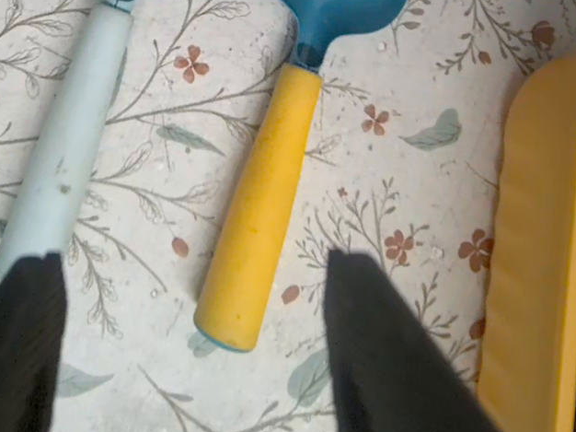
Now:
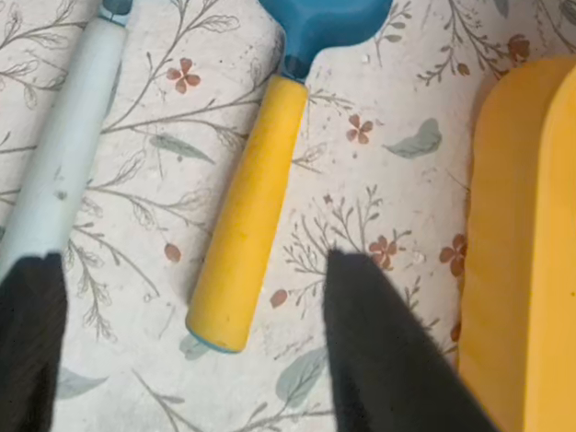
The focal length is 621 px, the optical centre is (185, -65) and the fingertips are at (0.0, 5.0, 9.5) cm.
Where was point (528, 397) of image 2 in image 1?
[559, 401]
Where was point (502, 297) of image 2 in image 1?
[534, 295]
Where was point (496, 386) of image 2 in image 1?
[524, 388]
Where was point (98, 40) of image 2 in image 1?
[103, 26]
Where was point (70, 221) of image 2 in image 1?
[74, 215]
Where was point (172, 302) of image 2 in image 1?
[180, 298]
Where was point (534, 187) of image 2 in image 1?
[572, 185]
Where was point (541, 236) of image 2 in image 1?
out of view
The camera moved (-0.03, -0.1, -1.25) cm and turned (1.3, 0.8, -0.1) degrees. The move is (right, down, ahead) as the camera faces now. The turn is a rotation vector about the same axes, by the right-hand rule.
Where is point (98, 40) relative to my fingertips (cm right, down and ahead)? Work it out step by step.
In image 1: (103, 26)
Lens distortion: small
Corrected for the turn = (103, 26) rotated by (-1.3, -0.8, 0.1) degrees = (94, 40)
Disparity in x = 94 - 98 = -4 px, too small to triangulate
Depth: about 25.3 cm
Right of the camera: about -3.5 cm
Down from the camera: about 4.0 cm
From the fingertips = (right, down, depth) - fingertips = (-3.5, 4.0, 25.3) - (0.0, 5.0, 9.5) = (-3.5, -1.0, 15.8) cm
Would the fingertips close on that exact spot? no
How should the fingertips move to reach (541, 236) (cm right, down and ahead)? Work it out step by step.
In image 1: out of view, so can't triangulate
Depth: about 22.3 cm
Right of the camera: about 12.8 cm
Down from the camera: about 10.1 cm
From the fingertips = (right, down, depth) - fingertips = (12.8, 10.1, 22.3) - (0.0, 5.0, 9.5) = (12.8, 5.1, 12.8) cm
Would the fingertips close on that exact spot? no
